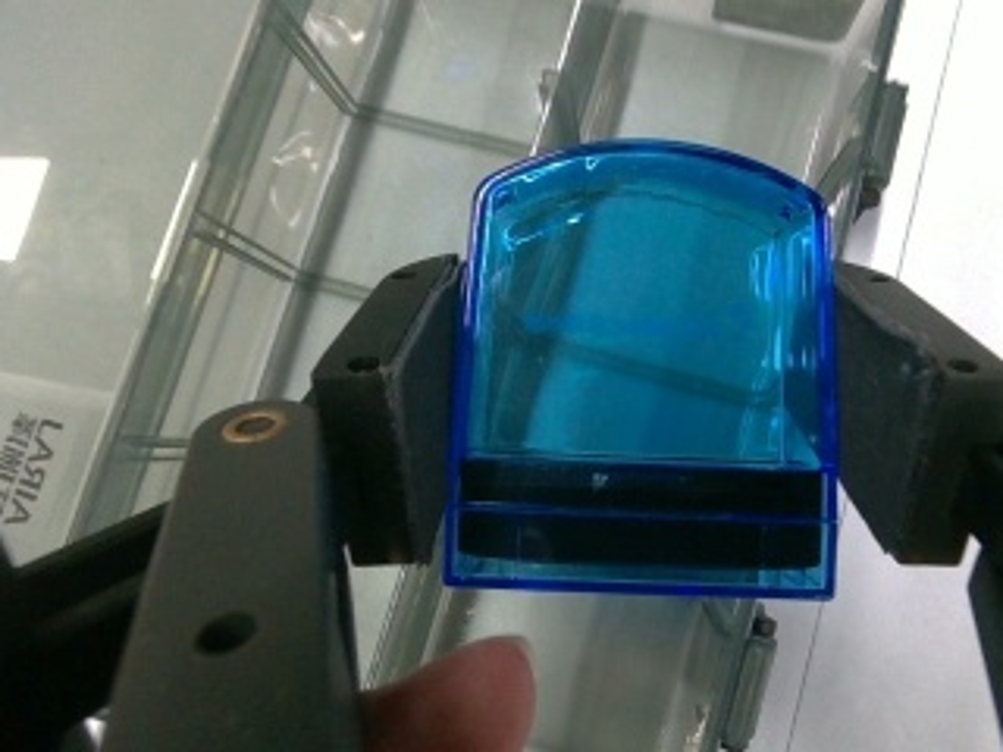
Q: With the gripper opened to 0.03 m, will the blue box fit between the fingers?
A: No.
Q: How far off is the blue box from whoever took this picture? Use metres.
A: About 0.089 m.
